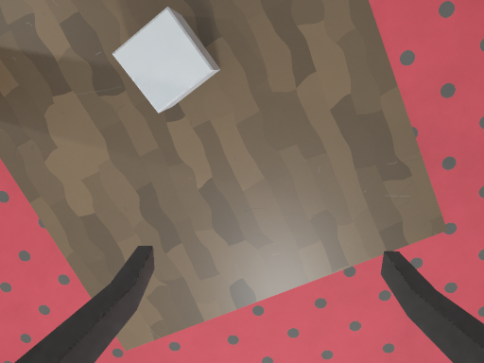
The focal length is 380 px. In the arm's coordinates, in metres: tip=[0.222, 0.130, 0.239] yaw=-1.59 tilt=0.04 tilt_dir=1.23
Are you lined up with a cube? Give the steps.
Cube: at (165, 60)
Where the gripper would land: (263, 159)
Offset right in the picture ~ -0.060 m
Offset up in the picture ~ 0.068 m
Picture right, in the arm's axes = (cos(yaw), sin(yaw)) = (cos(-1.59), sin(-1.59)) = (-0.019, -1.000)
Picture up, in the arm's axes = (-sin(yaw), cos(yaw)) = (1.000, -0.019)
Move = offset right * picture right + offset up * picture up = -0.060 * (-0.019, -1.000) + 0.068 * (1.000, -0.019) = (0.069, 0.059) m
Goal = tip + move = (0.222, 0.130) + (0.069, 0.059) = (0.291, 0.189) m
Distance to move = sqrt(0.069**2 + 0.059**2) = 0.091 m
Lined up (within 0.02 m)? 0.091 >= 0.02, so no
